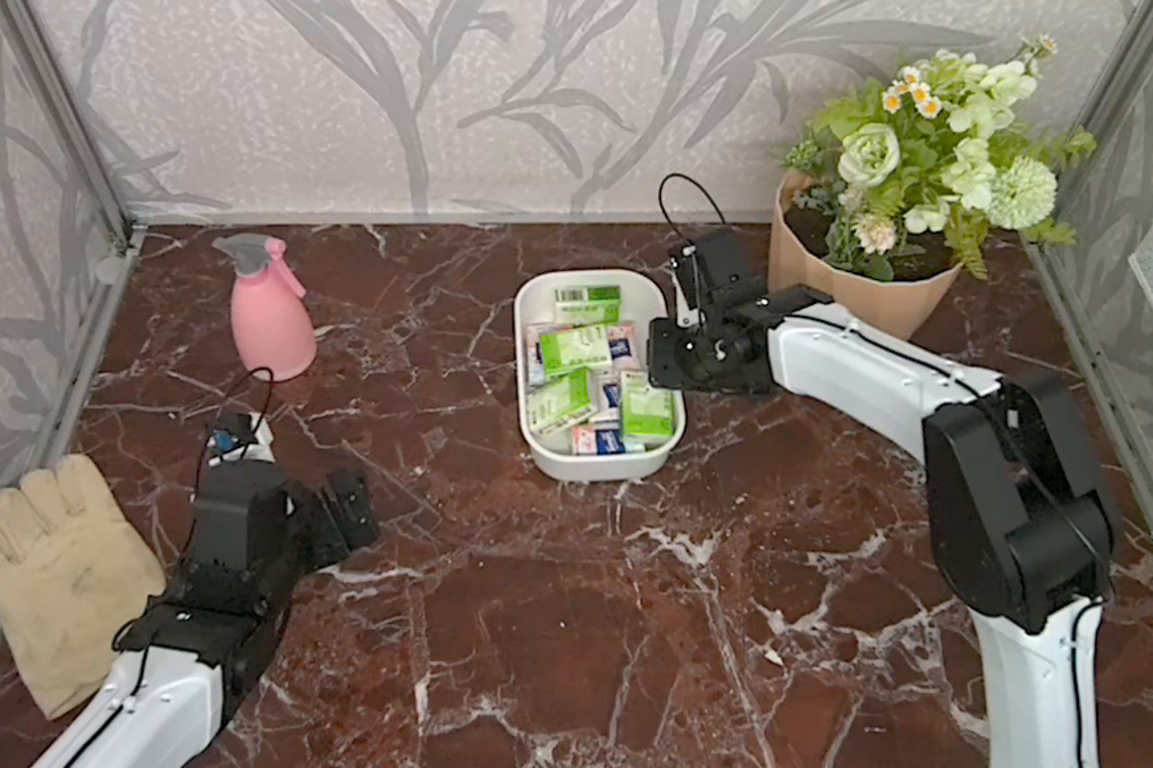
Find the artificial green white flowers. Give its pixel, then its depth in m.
(897, 160), 0.898 m
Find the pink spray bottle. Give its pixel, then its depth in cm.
(269, 312), 100.7 cm
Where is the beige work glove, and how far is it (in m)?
(57, 562), 0.933 m
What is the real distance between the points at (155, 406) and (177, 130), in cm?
33.6
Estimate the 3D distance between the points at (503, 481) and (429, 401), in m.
0.130
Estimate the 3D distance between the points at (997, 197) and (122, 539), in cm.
87.9
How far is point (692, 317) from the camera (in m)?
0.847
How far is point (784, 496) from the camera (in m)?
0.989
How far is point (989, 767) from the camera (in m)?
0.661
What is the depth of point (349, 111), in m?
1.150
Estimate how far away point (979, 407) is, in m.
0.579
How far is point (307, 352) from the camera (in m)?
1.092
